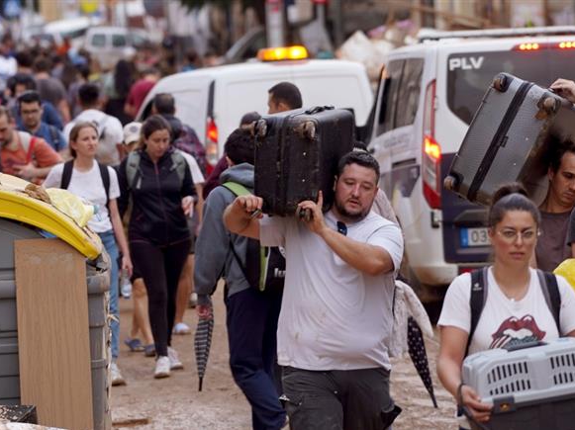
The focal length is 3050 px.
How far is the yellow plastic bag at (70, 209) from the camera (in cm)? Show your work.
Edge pixels: (46, 188), (90, 222)
Real span ≈ 24.5 cm
Span in pixels = √((90 − 46)² + (222 − 188)²) = 56 px
Depth = focal length × real span / span in pixels = 3050 × 24.5 / 56 = 1334.4 cm
